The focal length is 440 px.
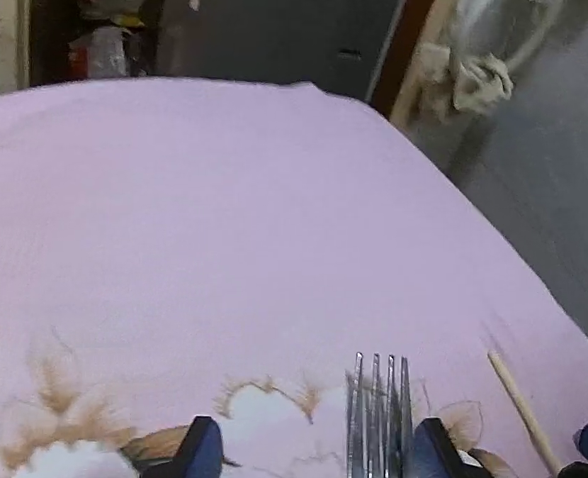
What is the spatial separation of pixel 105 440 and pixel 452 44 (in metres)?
0.759

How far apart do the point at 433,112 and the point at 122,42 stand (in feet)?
3.773

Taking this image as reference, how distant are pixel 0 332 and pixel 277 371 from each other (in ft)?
0.341

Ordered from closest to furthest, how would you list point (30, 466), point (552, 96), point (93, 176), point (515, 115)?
1. point (30, 466)
2. point (93, 176)
3. point (552, 96)
4. point (515, 115)

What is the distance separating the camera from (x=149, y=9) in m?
1.349

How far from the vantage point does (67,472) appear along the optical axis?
0.319 ft

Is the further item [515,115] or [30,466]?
[515,115]

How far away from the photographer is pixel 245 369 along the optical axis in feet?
0.478

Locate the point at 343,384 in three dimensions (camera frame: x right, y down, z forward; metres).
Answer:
(0.018, 0.052, 0.151)

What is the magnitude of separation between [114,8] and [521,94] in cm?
148.1

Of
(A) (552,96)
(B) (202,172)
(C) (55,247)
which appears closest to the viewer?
(C) (55,247)

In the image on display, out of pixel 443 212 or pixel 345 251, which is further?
pixel 443 212

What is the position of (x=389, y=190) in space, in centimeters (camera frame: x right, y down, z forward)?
(6.0, -3.2, 27.1)

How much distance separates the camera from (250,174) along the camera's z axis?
242 mm

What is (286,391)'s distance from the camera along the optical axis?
0.143 meters

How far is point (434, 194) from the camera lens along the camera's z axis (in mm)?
288

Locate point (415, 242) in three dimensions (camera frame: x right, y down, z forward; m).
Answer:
(0.066, 0.001, 0.234)

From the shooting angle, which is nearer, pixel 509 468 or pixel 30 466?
pixel 30 466

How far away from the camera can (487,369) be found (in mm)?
174

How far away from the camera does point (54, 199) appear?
185 mm

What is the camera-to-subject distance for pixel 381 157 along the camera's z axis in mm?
307

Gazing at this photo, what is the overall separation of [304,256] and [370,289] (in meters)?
0.034

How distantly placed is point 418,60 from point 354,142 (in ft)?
1.779
